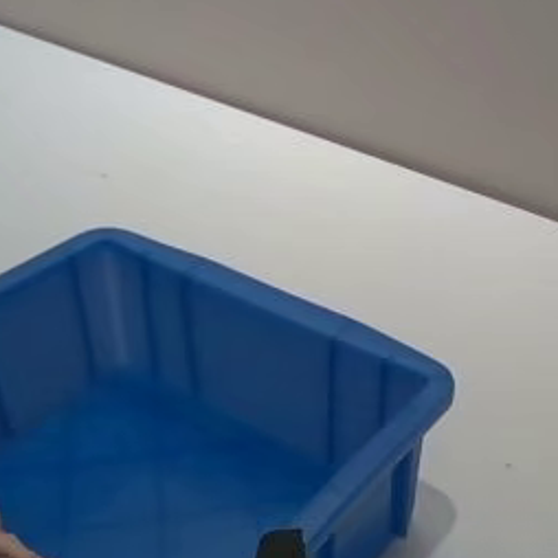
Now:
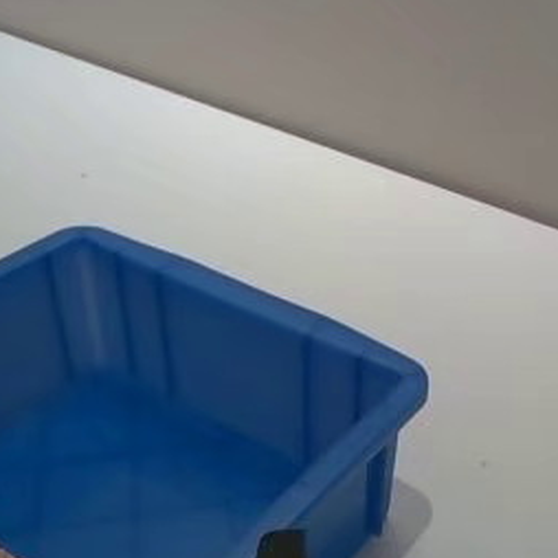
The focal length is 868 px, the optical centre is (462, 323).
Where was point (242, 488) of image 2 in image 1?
[267, 490]
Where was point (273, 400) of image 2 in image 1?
[297, 403]
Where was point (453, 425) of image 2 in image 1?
[476, 426]
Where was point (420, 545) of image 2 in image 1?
[445, 548]
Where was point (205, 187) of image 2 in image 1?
[224, 188]
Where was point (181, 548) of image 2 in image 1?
[207, 550]
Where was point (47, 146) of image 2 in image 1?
[67, 146]
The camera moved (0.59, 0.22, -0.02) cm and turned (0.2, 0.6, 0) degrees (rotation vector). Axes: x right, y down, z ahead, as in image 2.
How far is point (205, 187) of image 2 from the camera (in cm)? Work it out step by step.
In image 1: (224, 188)
Lens distortion: small
Without the rotation = (224, 188) rotated by (-0.2, -0.6, 0) degrees = (214, 191)
Disparity in x = 214 - 205 = 9 px, too small to triangulate
Estimated depth ≈ 55.8 cm
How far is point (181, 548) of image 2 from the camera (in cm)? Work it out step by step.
In image 1: (207, 550)
Lens distortion: small
Without the rotation = (207, 550) rotated by (-0.2, -0.6, 0) degrees = (197, 554)
Disparity in x = 197 - 181 = 16 px
Pixels from centre = 197 - 462 = -265 px
Depth = (focal length × move right - pixels from centre × move ahead) / disparity = (868 × 0.59 - (-265) × (-0.02)) / 16 = (512.12 - 5.3) / 16 = 506.82 / 16 = 31.7 cm
